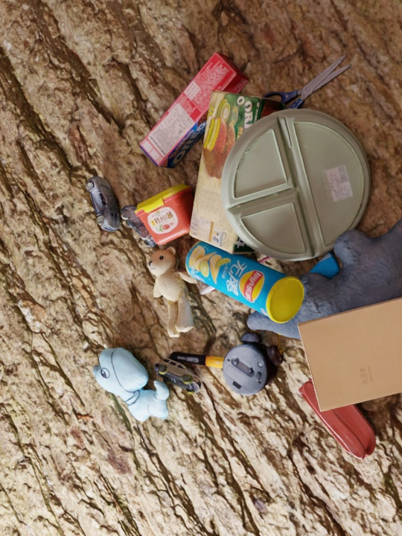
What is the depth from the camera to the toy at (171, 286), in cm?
116.8
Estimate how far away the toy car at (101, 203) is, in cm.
122.6
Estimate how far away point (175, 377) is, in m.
1.167
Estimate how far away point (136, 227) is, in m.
1.186
